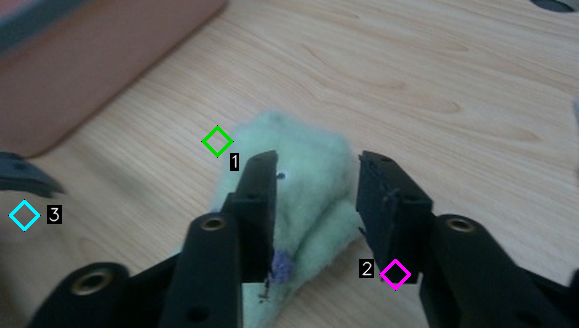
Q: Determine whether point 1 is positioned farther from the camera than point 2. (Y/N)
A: Y.
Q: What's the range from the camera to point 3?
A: 20.6cm.
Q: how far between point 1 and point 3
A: 14.3cm.
